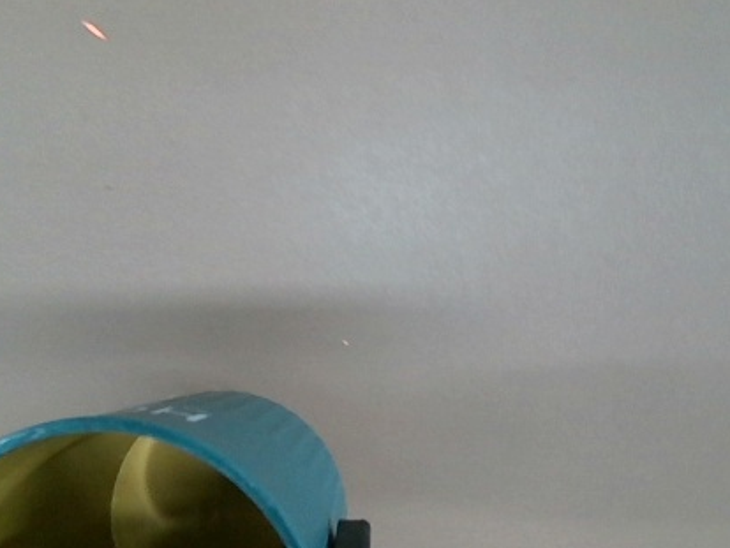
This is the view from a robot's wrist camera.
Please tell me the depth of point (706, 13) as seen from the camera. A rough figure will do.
Depth: 34 cm.
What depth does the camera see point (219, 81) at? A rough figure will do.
Approximately 33 cm.
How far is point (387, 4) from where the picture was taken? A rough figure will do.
Around 33 cm.
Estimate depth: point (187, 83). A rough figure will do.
33 cm.
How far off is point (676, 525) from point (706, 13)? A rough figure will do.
roughly 26 cm
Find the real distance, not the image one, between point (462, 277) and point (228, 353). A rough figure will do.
12 cm
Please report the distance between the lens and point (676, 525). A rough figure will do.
Around 35 cm.
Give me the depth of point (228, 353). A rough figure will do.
About 34 cm.
